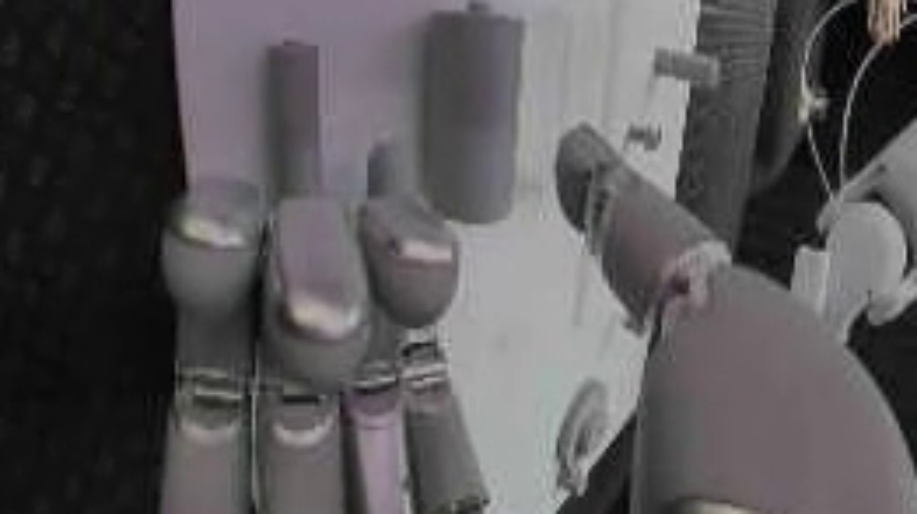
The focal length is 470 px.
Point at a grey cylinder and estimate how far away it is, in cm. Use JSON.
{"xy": [474, 54], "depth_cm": 14.6}
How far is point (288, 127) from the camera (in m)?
0.124
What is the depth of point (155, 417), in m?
0.122
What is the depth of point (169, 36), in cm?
10.2
